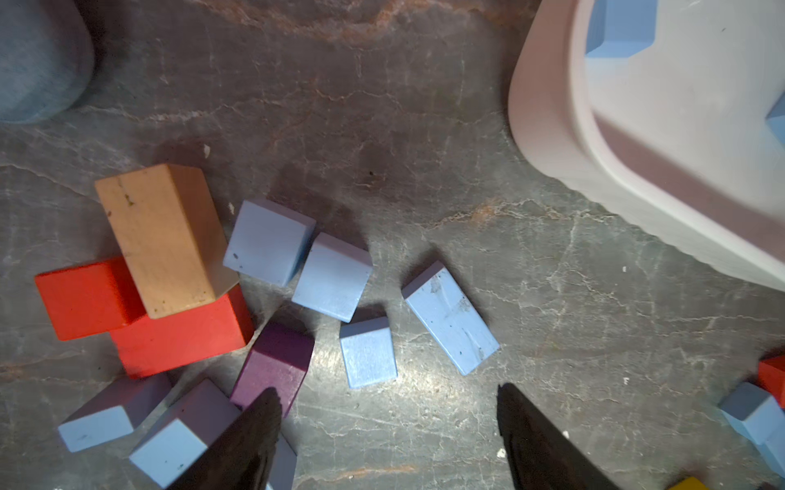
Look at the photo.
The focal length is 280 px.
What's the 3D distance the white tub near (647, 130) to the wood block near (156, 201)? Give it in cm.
26.6
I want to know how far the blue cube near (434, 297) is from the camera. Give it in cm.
15.5
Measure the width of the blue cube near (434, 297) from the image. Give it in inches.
1.1
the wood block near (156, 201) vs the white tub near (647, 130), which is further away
white tub
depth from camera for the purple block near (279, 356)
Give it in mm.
137
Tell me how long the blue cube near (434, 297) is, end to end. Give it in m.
0.062
